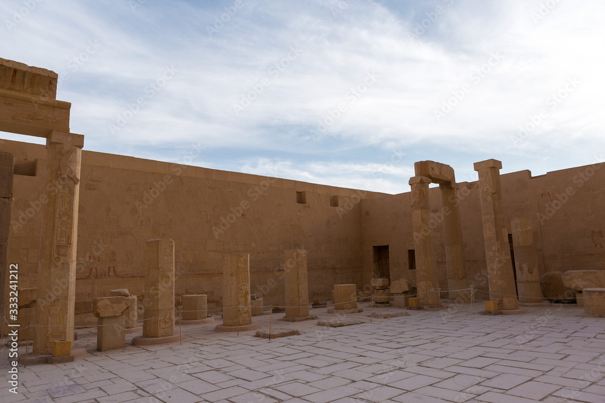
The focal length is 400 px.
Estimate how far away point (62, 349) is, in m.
6.508
